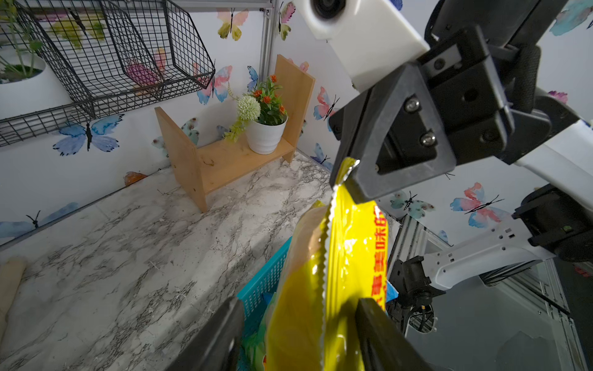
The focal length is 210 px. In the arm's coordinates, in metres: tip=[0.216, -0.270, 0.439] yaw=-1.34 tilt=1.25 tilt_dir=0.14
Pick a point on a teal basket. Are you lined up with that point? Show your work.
Teal basket: at (262, 283)
Where the gripper would land if lowered straight down: (299, 307)
Error right in the picture ≈ 0.012 m (measured in the arm's xy plane; from this camera angle, the point appears left of the landing spot)
Error up in the picture ≈ 0.139 m
Picture right, in the arm's axes = (cos(yaw), sin(yaw)) = (cos(-1.34), sin(-1.34)) = (0.229, -0.973)
Picture up, in the arm's axes = (-sin(yaw), cos(yaw)) = (0.973, 0.229)
Move = error right × picture right + error up × picture up = 0.012 × (0.229, -0.973) + 0.139 × (0.973, 0.229) = (0.138, 0.020) m
New position = tip + move = (0.216, -0.270) + (0.138, 0.020) = (0.354, -0.250) m
Length of the move = √(0.138² + 0.020²) = 0.139 m
Lined up (within 0.02 m)? 0.139 ≥ 0.02, so no
